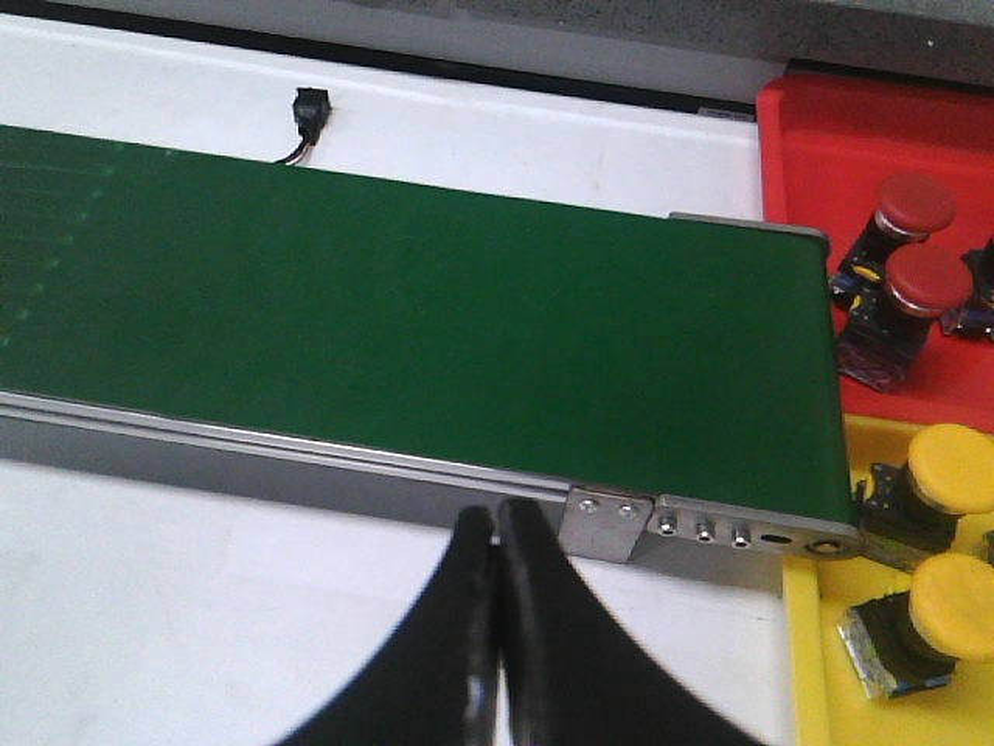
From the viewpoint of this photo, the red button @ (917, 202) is 14.9 in away.
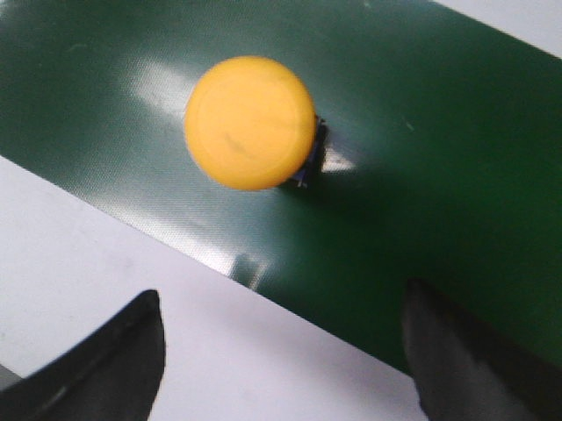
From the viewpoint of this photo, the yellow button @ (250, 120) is 4.0 in away.
